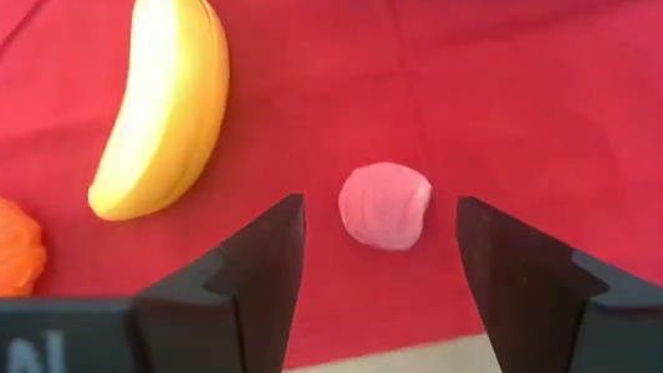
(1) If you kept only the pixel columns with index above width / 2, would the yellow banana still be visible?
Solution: no
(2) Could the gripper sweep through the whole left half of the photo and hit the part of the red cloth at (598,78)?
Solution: no
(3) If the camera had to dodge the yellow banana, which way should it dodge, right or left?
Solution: right
